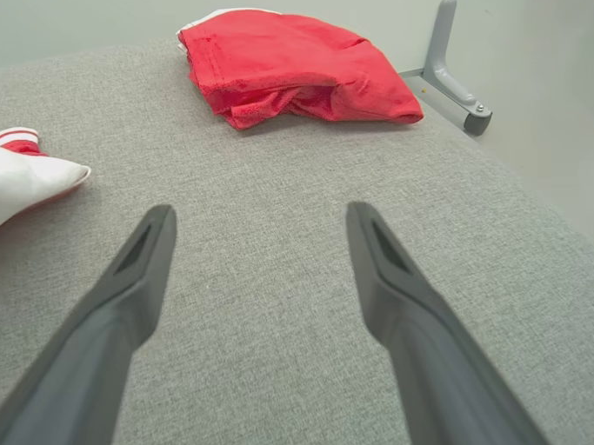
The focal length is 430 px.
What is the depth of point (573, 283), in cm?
21.4
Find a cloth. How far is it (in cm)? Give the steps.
Location: (277, 63)
Edges: (191, 70), (389, 63)
Apparent size = sqrt((389 - 191)**2 + (70 - 63)**2) = 198 px
Physical size ~ 14.9 cm
Depth = focal length * physical size / apparent size = 430 * 14.9 / 198 = 32.4 cm
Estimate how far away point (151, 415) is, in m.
0.168
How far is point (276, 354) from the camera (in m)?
0.186
